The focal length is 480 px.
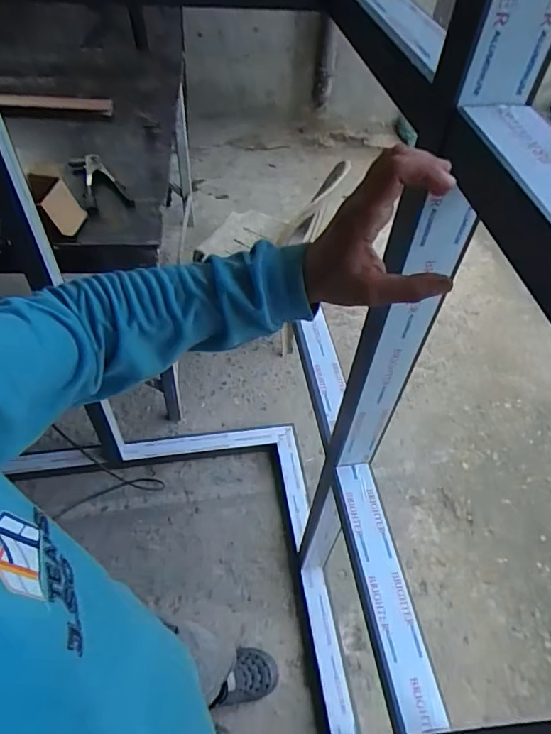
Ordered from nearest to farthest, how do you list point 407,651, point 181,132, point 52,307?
point 52,307 < point 407,651 < point 181,132

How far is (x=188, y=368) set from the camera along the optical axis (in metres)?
1.887

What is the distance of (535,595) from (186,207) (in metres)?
2.266

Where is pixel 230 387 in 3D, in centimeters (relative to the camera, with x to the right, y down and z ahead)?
(-17.7, 8.0, 188.1)

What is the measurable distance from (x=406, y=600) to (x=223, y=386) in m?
1.223

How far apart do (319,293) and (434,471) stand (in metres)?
1.461

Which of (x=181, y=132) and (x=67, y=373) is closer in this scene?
(x=67, y=373)

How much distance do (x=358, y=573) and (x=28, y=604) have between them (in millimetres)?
631

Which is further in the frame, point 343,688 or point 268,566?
point 268,566

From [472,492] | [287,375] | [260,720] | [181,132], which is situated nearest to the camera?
[260,720]

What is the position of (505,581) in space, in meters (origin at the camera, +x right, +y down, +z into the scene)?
(0.704, 0.659, 1.465)

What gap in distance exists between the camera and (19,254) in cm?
114.4

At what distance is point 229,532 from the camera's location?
4.989ft

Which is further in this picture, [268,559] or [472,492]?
[472,492]

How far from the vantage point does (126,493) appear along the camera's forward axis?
1.545m

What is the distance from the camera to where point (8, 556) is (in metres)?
0.266

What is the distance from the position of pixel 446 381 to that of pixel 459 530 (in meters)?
0.616

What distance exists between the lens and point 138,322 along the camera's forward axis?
424 millimetres

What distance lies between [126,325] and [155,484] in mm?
1268

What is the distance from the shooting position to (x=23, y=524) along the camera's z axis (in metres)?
0.293

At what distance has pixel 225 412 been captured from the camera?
1817 mm

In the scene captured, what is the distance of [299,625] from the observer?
135.6 centimetres

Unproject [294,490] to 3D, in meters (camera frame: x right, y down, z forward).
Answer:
(0.062, 0.404, 1.566)
